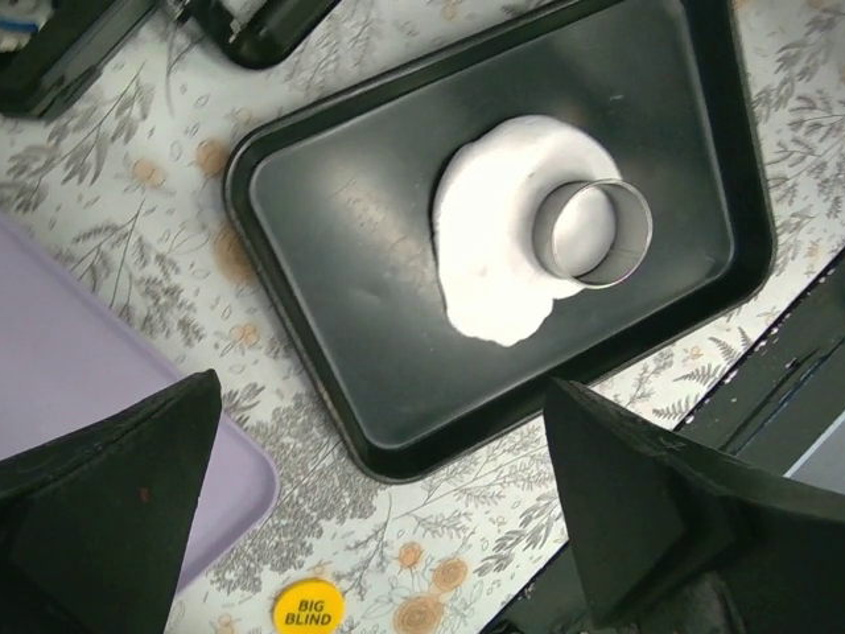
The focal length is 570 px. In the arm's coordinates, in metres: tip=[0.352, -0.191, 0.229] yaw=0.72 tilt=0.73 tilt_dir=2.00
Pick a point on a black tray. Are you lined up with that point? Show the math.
Black tray: at (623, 66)
Going straight down, the gripper lands at: (299, 293)
Gap right in the picture ≈ 0.214 m
Gap up in the picture ≈ 0.146 m
Picture right, in the arm's axes = (cos(yaw), sin(yaw)) = (cos(0.72), sin(0.72)) = (0.752, 0.659)
Picture up, in the arm's axes = (-sin(yaw), cos(yaw)) = (-0.659, 0.752)
Move = gap right · picture right + gap up · picture up = 0.214 · (0.752, 0.659) + 0.146 · (-0.659, 0.752) = (0.065, 0.251) m
Goal = tip + move = (0.352, -0.191) + (0.065, 0.251) = (0.417, 0.060) m
Distance to move = √(0.065² + 0.251²) = 0.259 m
Lined up (within 0.02 m)? 0.259 ≥ 0.02, so no
